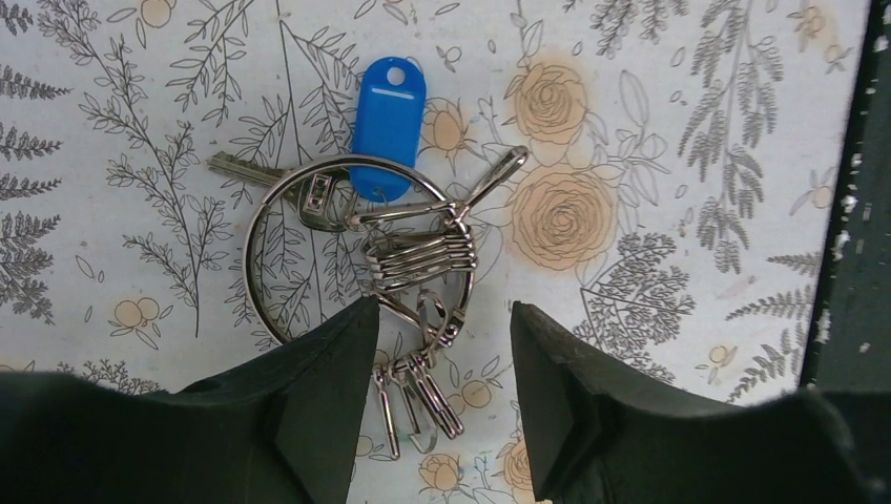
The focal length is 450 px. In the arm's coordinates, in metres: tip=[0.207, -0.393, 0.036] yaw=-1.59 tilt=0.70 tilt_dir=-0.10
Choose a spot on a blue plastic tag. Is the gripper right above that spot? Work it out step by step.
Blue plastic tag: pixel (391, 97)
Going straight down, the gripper lands at: (437, 295)
Error right in the picture ~ -0.015 m
Error up in the picture ~ 0.071 m
Picture right, in the arm's axes = (cos(yaw), sin(yaw)) = (cos(-1.59), sin(-1.59)) = (-0.019, -1.000)
Picture up, in the arm's axes = (-sin(yaw), cos(yaw)) = (1.000, -0.019)
Move = error right * picture right + error up * picture up = -0.015 * (-0.019, -1.000) + 0.071 * (1.000, -0.019) = (0.071, 0.014) m
Goal = tip + move = (0.207, -0.393) + (0.071, 0.014) = (0.278, -0.379) m
Length of the move = sqrt(0.071**2 + 0.014**2) = 0.072 m
Lined up (within 0.02 m)? 0.072 >= 0.02, so no
